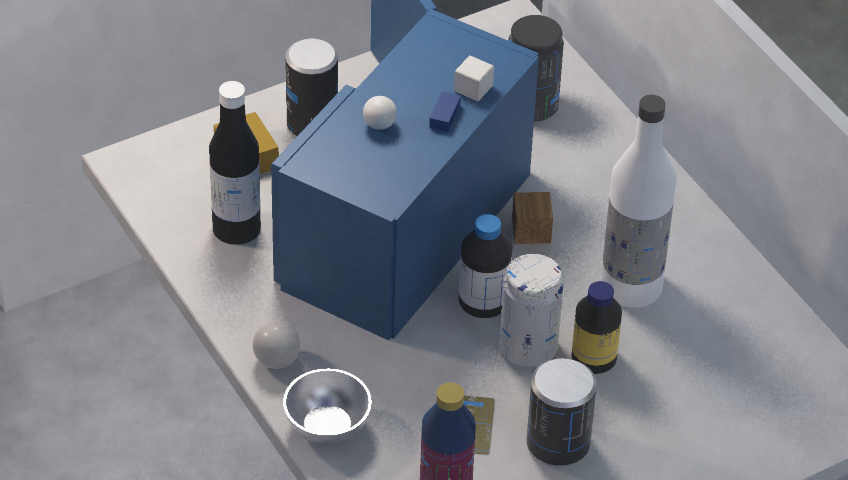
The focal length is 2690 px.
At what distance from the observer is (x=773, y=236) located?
337.0 cm

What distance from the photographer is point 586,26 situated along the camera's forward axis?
11.888 feet

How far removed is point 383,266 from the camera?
313.1 cm

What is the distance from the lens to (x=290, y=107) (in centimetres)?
342.8

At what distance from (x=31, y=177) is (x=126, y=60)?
22.6 centimetres

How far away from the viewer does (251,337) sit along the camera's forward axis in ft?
10.54

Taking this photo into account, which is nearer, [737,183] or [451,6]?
[737,183]

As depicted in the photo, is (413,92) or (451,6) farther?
(451,6)

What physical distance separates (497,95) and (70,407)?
1022 mm

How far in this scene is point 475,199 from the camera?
129.04 inches

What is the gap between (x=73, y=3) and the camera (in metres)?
3.73

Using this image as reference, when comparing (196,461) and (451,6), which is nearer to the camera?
(196,461)

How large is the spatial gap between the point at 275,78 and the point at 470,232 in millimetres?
818

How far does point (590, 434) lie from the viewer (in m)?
3.08

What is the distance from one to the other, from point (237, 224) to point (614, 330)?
49.2cm

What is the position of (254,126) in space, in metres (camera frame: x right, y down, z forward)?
(-0.215, -0.144, 3.418)

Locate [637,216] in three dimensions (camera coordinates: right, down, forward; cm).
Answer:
(25.0, -2.8, 315.3)

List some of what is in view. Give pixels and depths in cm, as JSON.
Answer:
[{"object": "block", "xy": [444, 111], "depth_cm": 318.1}, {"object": "ball", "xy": [276, 344], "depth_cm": 314.0}]
